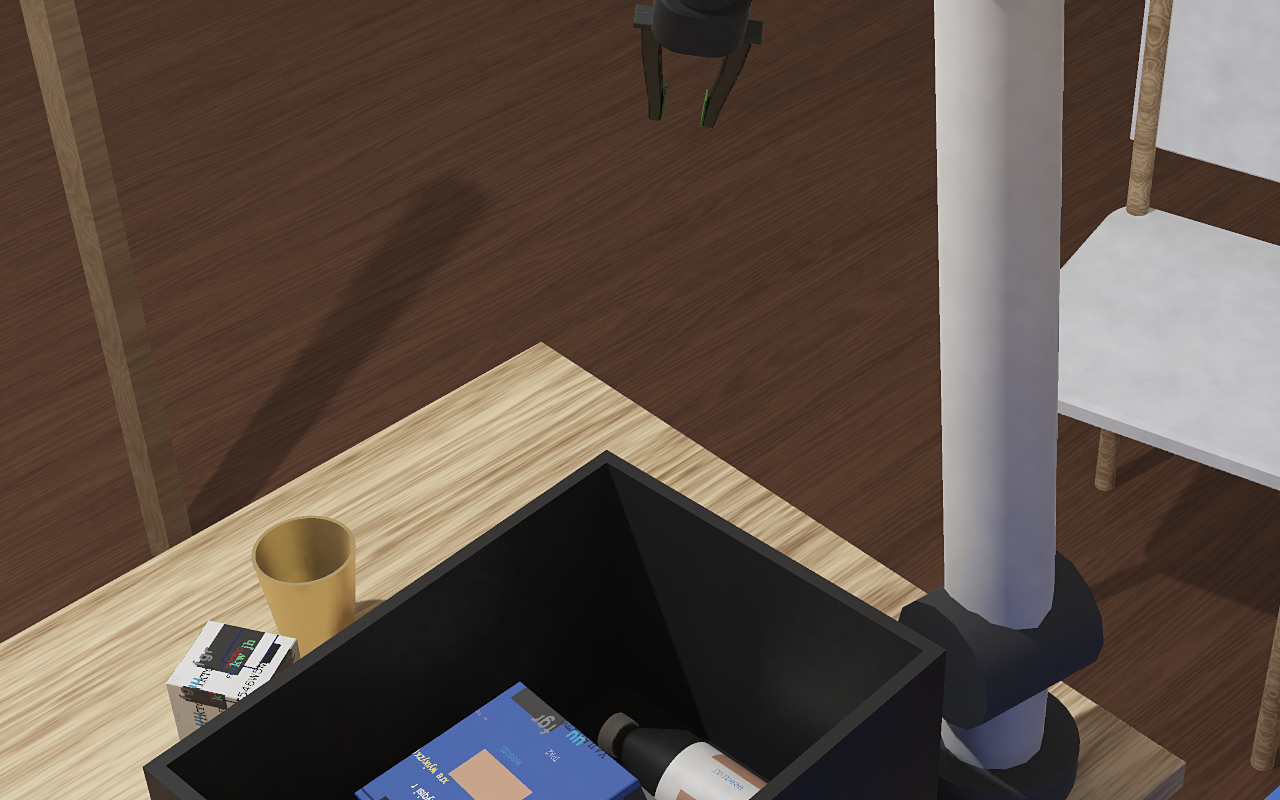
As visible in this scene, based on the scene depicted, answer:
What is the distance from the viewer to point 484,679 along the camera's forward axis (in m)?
1.541

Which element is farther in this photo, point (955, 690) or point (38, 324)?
point (38, 324)

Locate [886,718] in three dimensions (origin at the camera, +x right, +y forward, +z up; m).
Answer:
(0.152, 1.360, -0.197)

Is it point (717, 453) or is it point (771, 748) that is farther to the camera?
point (717, 453)

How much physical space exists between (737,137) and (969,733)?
7.987 ft

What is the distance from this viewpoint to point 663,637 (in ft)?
5.247

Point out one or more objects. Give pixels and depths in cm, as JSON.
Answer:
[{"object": "cup", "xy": [304, 562], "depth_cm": 171.9}]

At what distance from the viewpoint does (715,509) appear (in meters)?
1.831

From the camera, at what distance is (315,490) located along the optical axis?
1.871 m

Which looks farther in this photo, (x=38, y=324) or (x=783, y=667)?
(x=38, y=324)

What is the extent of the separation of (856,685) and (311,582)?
434 millimetres

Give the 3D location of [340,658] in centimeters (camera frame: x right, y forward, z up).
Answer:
(-19.2, 141.3, -16.6)

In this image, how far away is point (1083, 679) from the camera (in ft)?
9.202

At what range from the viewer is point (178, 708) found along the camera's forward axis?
4.988ft

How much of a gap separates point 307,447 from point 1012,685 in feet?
6.293

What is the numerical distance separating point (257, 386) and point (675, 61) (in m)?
1.150

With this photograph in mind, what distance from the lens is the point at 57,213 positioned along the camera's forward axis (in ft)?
12.346

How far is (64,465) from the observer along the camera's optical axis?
10.586 feet
